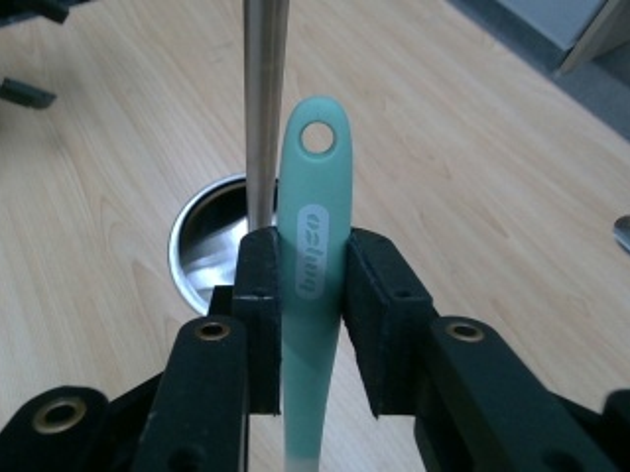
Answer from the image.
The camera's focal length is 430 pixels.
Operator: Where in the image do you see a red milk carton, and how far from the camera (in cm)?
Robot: red milk carton not visible
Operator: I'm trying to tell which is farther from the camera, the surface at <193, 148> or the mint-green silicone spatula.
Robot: the surface at <193, 148>
